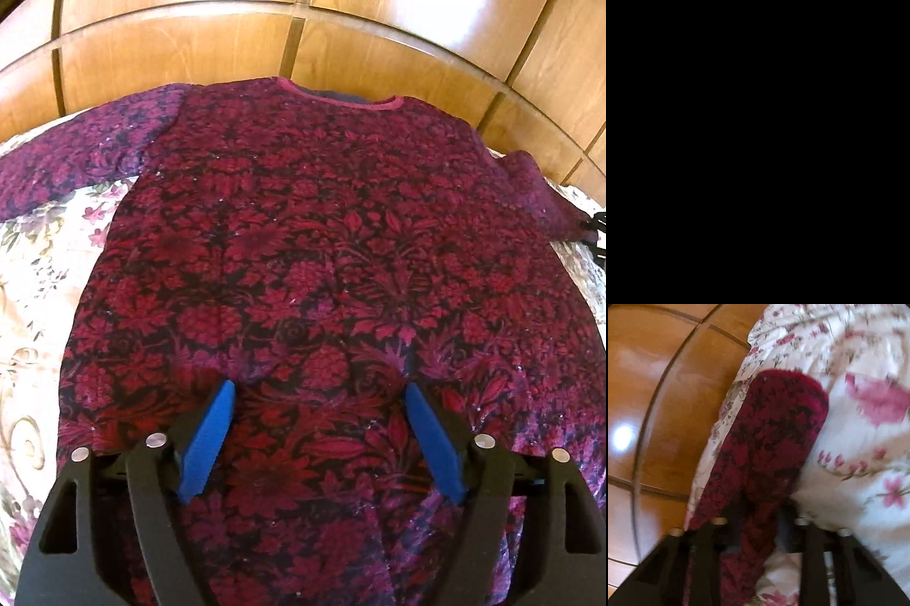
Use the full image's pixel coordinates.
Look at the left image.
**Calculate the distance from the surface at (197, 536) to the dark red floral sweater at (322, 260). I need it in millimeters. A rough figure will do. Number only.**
136

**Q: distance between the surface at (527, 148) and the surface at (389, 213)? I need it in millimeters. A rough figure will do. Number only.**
618

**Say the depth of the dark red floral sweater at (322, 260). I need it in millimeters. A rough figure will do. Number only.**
145

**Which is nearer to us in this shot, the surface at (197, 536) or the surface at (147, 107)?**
surface at (197, 536)

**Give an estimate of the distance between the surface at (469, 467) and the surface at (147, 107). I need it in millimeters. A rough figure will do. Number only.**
340

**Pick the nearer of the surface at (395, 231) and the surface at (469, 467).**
surface at (469, 467)

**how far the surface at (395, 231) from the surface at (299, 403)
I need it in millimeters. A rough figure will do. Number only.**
117

